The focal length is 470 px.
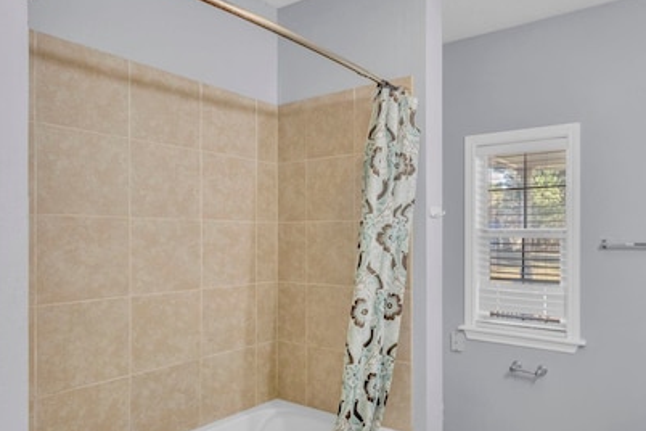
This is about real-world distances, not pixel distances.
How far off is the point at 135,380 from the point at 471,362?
5.91 feet

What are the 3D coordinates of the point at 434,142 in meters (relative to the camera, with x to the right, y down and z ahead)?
(0.51, -0.33, 2.06)

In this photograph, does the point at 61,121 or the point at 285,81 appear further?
the point at 285,81

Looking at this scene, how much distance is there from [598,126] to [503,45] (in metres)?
0.75

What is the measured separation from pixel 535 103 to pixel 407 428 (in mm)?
1837

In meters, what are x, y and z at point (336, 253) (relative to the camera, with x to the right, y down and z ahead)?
(0.08, 0.19, 2.33)

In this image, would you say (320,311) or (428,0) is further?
(320,311)

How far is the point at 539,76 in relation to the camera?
8.15 ft

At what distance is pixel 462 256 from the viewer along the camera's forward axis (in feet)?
9.10

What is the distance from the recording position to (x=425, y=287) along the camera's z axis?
201 cm

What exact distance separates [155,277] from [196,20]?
3.92ft

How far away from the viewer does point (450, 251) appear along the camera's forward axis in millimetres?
2818

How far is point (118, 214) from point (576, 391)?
237cm

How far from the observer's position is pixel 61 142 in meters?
1.88

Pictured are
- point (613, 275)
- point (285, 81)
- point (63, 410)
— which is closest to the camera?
point (63, 410)

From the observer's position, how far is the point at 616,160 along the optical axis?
7.22 feet

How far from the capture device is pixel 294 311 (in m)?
2.50

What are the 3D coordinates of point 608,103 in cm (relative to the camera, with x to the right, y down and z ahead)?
(148, -58, 223)

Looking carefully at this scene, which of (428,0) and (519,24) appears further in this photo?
(519,24)

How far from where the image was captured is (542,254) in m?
2.48

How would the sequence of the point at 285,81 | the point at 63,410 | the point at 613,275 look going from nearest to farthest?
the point at 63,410
the point at 613,275
the point at 285,81

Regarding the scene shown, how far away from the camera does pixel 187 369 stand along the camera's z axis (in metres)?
2.22

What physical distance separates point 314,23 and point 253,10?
1.11 ft
